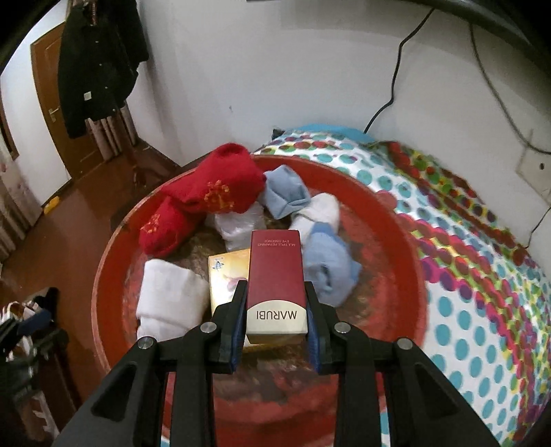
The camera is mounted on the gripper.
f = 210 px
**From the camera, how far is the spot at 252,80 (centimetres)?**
45

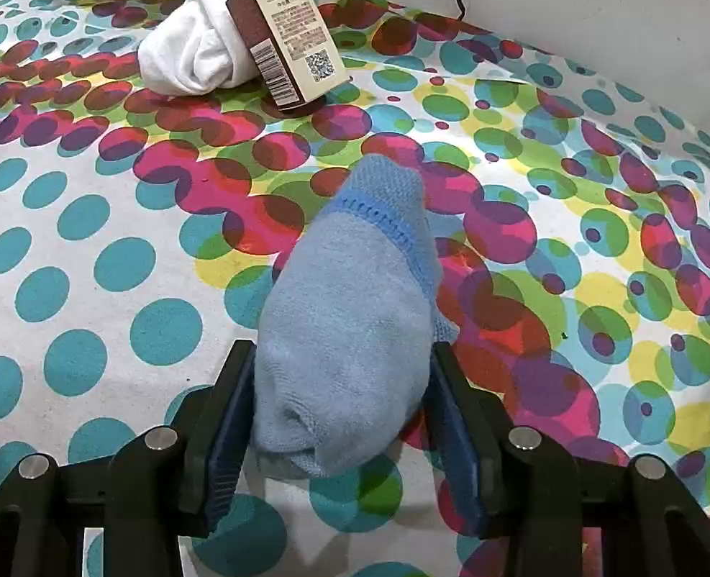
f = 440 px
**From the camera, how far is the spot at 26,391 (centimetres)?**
11

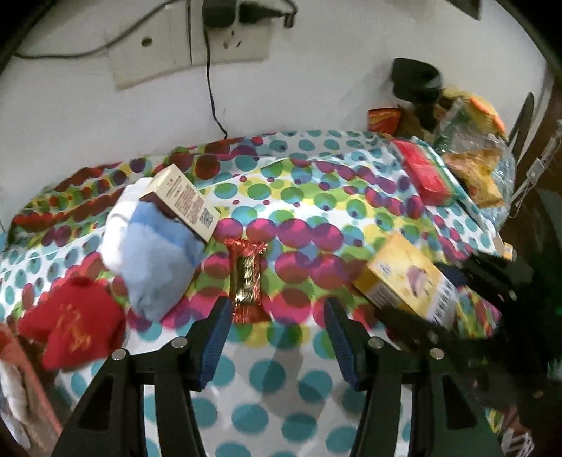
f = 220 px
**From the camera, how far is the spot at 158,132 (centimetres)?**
20

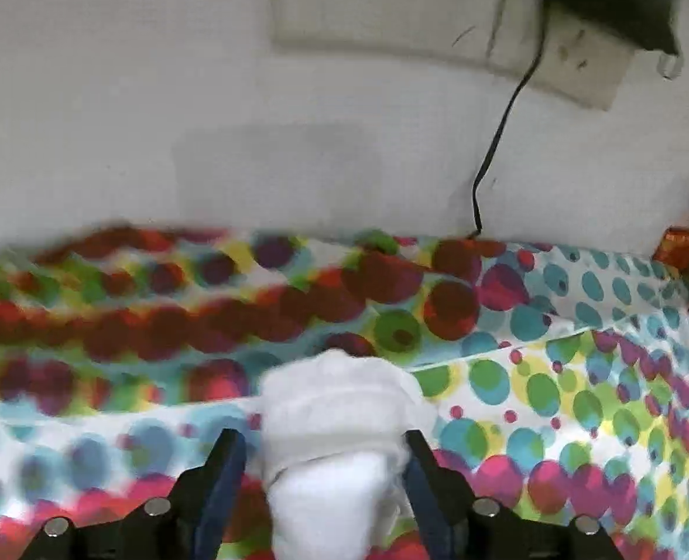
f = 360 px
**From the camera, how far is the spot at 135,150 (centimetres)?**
13

